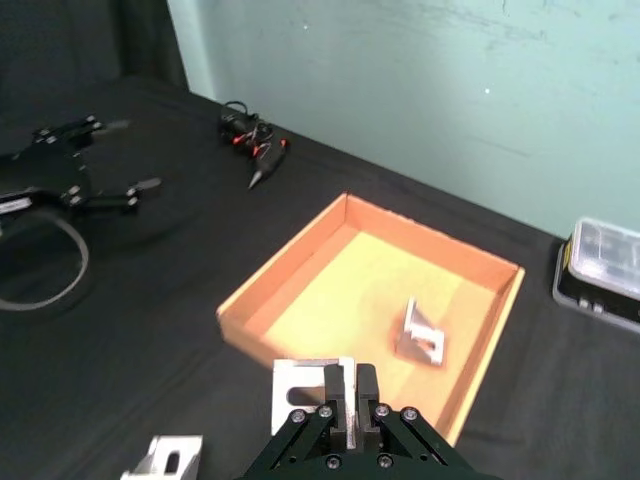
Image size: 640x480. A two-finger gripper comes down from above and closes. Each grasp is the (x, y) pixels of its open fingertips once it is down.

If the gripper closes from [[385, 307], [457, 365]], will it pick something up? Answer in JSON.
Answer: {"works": true}

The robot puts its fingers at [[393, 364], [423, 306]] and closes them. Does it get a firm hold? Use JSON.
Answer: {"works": true}

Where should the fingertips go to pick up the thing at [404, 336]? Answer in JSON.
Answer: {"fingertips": [[385, 319], [448, 355]]}

